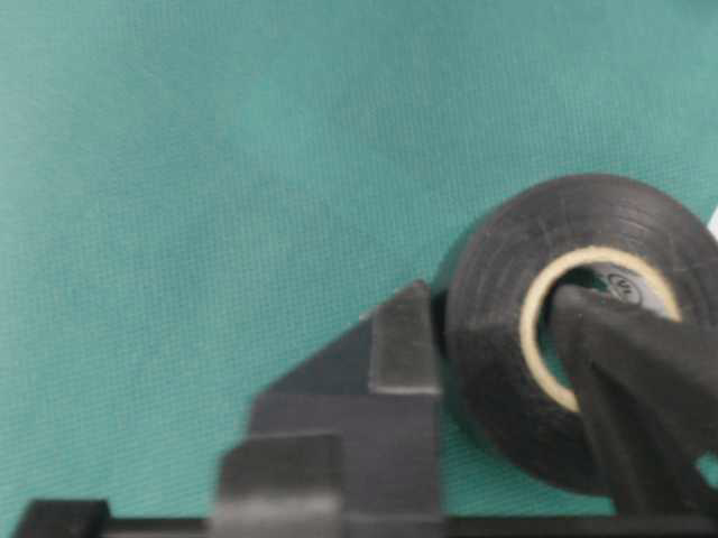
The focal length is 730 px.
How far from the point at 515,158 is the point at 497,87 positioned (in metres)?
0.02

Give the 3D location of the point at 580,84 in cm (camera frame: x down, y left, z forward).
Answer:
(-5.0, -5.8, 18.8)

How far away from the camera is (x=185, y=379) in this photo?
16.6 cm

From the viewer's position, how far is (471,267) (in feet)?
0.53

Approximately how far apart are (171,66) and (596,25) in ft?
0.36

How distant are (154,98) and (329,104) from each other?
0.04 meters

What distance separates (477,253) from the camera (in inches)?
6.34

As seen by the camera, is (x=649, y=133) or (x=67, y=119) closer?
(x=67, y=119)

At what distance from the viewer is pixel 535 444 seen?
158 millimetres

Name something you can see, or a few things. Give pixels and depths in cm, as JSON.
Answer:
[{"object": "black tape", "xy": [494, 349], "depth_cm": 15.9}]

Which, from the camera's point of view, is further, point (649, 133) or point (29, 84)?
point (649, 133)

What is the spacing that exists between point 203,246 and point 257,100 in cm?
3.7

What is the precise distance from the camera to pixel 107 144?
16.8 cm

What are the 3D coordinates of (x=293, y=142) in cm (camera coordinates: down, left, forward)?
(-3.3, 1.5, 17.5)

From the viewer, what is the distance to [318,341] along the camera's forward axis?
0.564 feet

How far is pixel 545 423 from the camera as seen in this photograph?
0.16 metres

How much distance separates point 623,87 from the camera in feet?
0.62
